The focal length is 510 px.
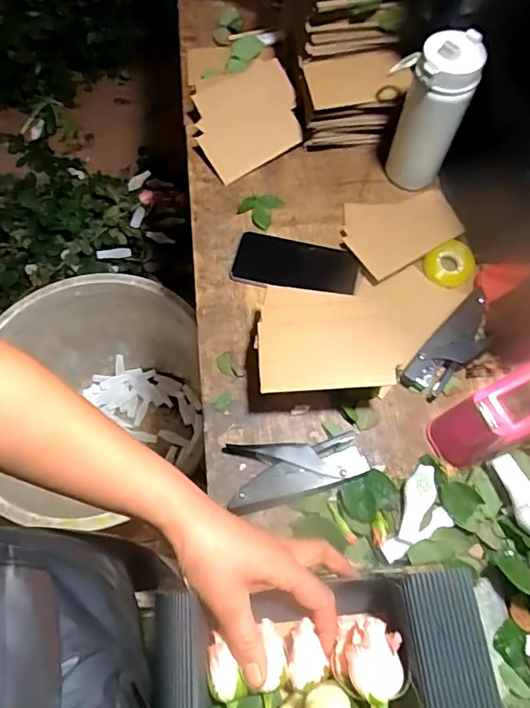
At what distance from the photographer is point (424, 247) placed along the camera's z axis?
651mm

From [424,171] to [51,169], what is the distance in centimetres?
148.4

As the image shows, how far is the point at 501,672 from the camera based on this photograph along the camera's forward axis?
475 mm

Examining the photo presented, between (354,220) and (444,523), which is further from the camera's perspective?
(354,220)

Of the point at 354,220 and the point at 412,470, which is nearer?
the point at 412,470

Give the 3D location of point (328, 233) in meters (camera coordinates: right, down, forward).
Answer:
(0.084, -0.159, 0.677)

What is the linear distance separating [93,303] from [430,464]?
0.904 metres

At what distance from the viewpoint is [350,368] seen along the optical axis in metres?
0.528

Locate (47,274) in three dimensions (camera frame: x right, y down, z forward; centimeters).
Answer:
(-57.0, -20.8, 133.7)

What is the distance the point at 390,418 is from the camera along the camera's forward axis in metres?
0.583

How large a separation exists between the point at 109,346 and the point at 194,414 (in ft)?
0.968

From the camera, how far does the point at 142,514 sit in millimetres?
370

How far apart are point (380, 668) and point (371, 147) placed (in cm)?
63.3

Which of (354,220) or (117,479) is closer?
(117,479)

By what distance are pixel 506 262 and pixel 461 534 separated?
0.325 m

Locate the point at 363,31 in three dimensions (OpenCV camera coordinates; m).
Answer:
(0.125, -0.407, 0.645)

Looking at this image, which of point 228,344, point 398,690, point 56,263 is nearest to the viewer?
point 398,690

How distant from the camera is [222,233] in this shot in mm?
681

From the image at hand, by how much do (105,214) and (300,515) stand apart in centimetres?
105.8

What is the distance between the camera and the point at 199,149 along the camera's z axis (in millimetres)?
724

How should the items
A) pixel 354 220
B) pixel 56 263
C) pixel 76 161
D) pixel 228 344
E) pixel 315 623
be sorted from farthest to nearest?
pixel 76 161
pixel 56 263
pixel 354 220
pixel 228 344
pixel 315 623

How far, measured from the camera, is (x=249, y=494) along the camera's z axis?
53.4 cm

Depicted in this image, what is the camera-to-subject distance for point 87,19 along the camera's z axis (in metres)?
1.670
